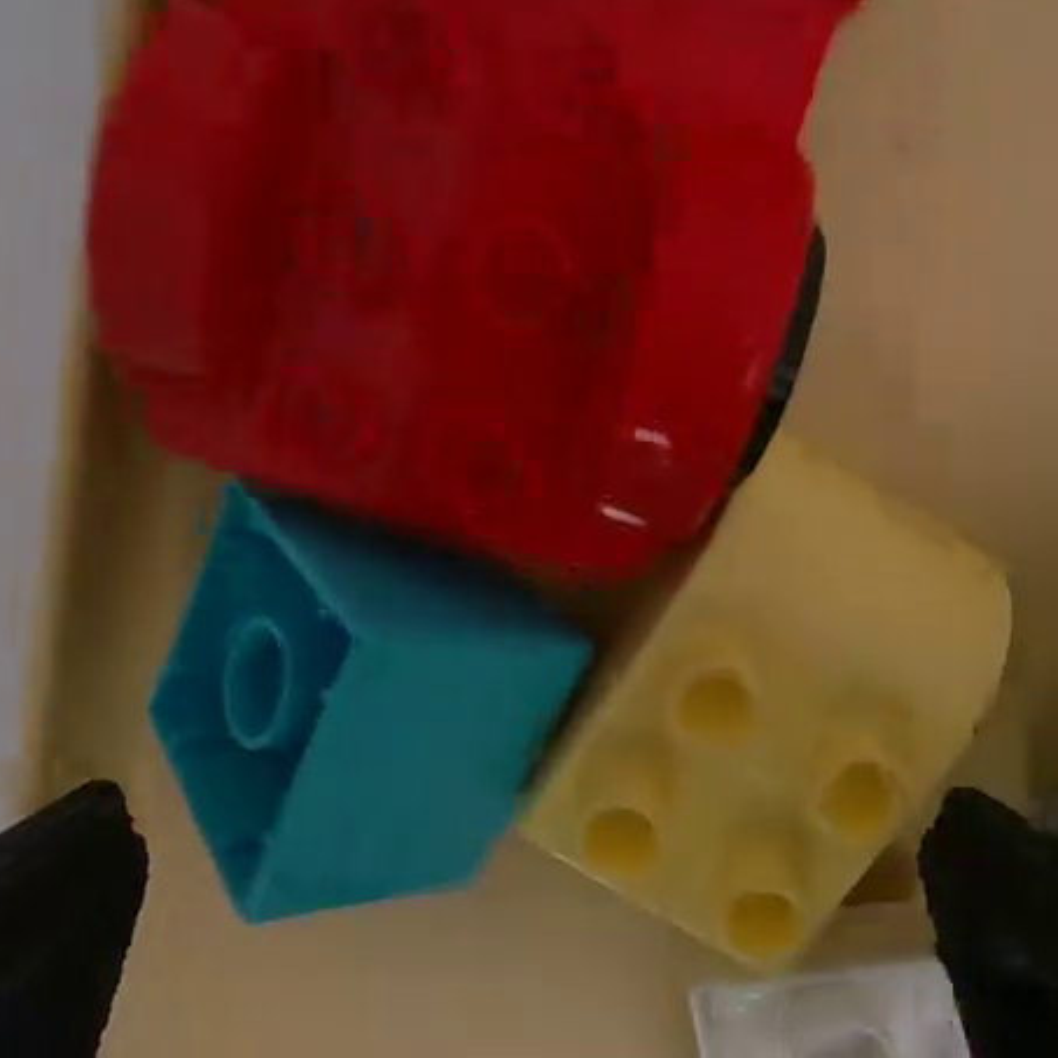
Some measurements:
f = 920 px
Measured across, the pale yellow block at (x=788, y=711) comes to three centimetres.
Based on the photo, the length of the pale yellow block at (x=788, y=711) is estimated at five centimetres.
Measured point to point, the pale yellow block at (x=788, y=711) and the teal block at (x=377, y=711) are four centimetres apart.
